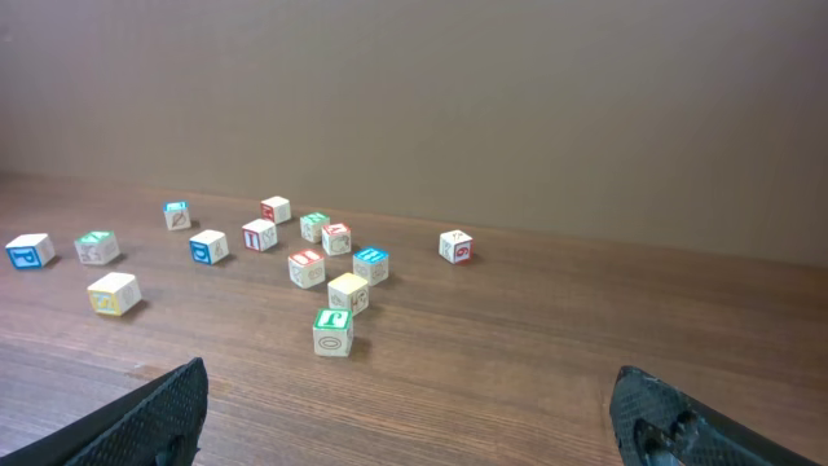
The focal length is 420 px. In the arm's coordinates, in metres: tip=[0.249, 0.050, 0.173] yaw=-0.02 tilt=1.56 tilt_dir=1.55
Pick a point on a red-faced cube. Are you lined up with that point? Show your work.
Red-faced cube: pixel (456, 241)
Where the gripper would land, going straight down: below the picture
Gap right in the picture ≈ 0.059 m
Gap up in the picture ≈ 0.392 m
Picture right, in the arm's axes = (cos(yaw), sin(yaw)) = (cos(-0.02), sin(-0.02)) = (1.000, -0.020)
Picture up, in the arm's axes = (-sin(yaw), cos(yaw)) = (0.020, 1.000)
Move = gap right · picture right + gap up · picture up = 0.059 · (1.000, -0.020) + 0.392 · (0.020, 1.000) = (0.067, 0.391) m
New position = tip + move = (0.249, 0.050) + (0.067, 0.391) = (0.316, 0.441) m
Distance to move = √(0.067² + 0.391²) = 0.397 m
Lined up (within 0.02 m)? 0.397 ≥ 0.02, so no
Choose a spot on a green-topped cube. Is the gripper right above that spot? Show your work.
Green-topped cube: pixel (334, 319)
Where the gripper would land, going straight down: below the picture
Gap right in the picture ≈ -0.062 m
Gap up in the picture ≈ 0.227 m
Picture right, in the arm's axes = (cos(yaw), sin(yaw)) = (cos(-0.02), sin(-0.02)) = (1.000, -0.020)
Picture up, in the arm's axes = (-sin(yaw), cos(yaw)) = (0.020, 1.000)
Move = gap right · picture right + gap up · picture up = -0.062 · (1.000, -0.020) + 0.227 · (0.020, 1.000) = (-0.057, 0.228) m
New position = tip + move = (0.249, 0.050) + (-0.057, 0.228) = (0.192, 0.278) m
Distance to move = √((-0.057)² + 0.228²) = 0.235 m
Lined up (within 0.02 m)? 0.235 ≥ 0.02, so no
